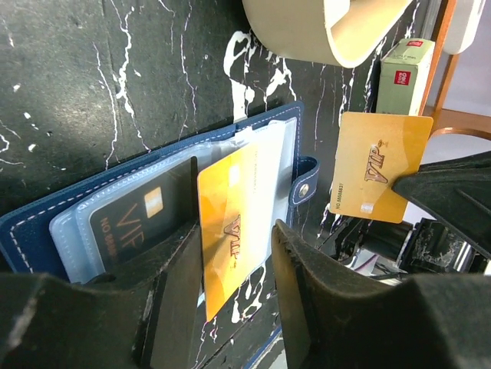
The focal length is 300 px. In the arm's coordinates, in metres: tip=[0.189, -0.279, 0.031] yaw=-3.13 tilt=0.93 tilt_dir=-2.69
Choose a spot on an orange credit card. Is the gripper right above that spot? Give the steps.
Orange credit card: at (230, 223)
Going straight down, the gripper lands at: (230, 222)
Error right in the picture ≈ -0.001 m
Error up in the picture ≈ 0.000 m
Picture right, in the arm's axes = (cos(yaw), sin(yaw)) = (cos(-3.13), sin(-3.13)) = (-1.000, -0.012)
Picture up, in the arm's axes = (-sin(yaw), cos(yaw)) = (0.012, -1.000)
Move = error right * picture right + error up * picture up = -0.001 * (-1.000, -0.012) + 0.000 * (0.012, -1.000) = (0.001, 0.000) m
Target = tip + move = (0.189, -0.279) + (0.001, 0.000) = (0.190, -0.279) m
Length of the move = sqrt(0.001^2 + 0.000^2) = 0.001 m
Lined up (within 0.02 m)? 0.001 < 0.02, so yes
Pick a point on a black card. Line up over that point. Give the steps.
Black card: at (130, 223)
Going straight down, the gripper lands at: (230, 222)
Error right in the picture ≈ -0.049 m
Error up in the picture ≈ 0.024 m
Picture right, in the arm's axes = (cos(yaw), sin(yaw)) = (cos(-3.13), sin(-3.13)) = (-1.000, -0.012)
Picture up, in the arm's axes = (-sin(yaw), cos(yaw)) = (0.012, -1.000)
Move = error right * picture right + error up * picture up = -0.049 * (-1.000, -0.012) + 0.024 * (0.012, -1.000) = (0.049, -0.023) m
Target = tip + move = (0.189, -0.279) + (0.049, -0.023) = (0.238, -0.302) m
Length of the move = sqrt(0.049^2 + (-0.023)^2) = 0.054 m
Lined up already (within 0.02 m)? 0.054 >= 0.02, so no
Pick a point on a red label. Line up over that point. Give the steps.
Red label: at (404, 73)
Going straight down, the gripper lands at: (230, 222)
Error right in the picture ≈ 0.226 m
Error up in the picture ≈ 0.045 m
Picture right, in the arm's axes = (cos(yaw), sin(yaw)) = (cos(-3.13), sin(-3.13)) = (-1.000, -0.012)
Picture up, in the arm's axes = (-sin(yaw), cos(yaw)) = (0.012, -1.000)
Move = error right * picture right + error up * picture up = 0.226 * (-1.000, -0.012) + 0.045 * (0.012, -1.000) = (-0.225, -0.048) m
Target = tip + move = (0.189, -0.279) + (-0.225, -0.048) = (-0.036, -0.327) m
Length of the move = sqrt((-0.225)^2 + (-0.048)^2) = 0.230 m
Lined up already (within 0.02 m)? 0.230 >= 0.02, so no
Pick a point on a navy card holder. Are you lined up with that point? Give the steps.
Navy card holder: at (268, 123)
Going straight down, the gripper lands at: (230, 222)
Error right in the picture ≈ 0.041 m
Error up in the picture ≈ 0.039 m
Picture right, in the arm's axes = (cos(yaw), sin(yaw)) = (cos(-3.13), sin(-3.13)) = (-1.000, -0.012)
Picture up, in the arm's axes = (-sin(yaw), cos(yaw)) = (0.012, -1.000)
Move = error right * picture right + error up * picture up = 0.041 * (-1.000, -0.012) + 0.039 * (0.012, -1.000) = (-0.041, -0.039) m
Target = tip + move = (0.189, -0.279) + (-0.041, -0.039) = (0.148, -0.318) m
Length of the move = sqrt((-0.041)^2 + (-0.039)^2) = 0.057 m
Lined up (within 0.02 m)? 0.057 >= 0.02, so no
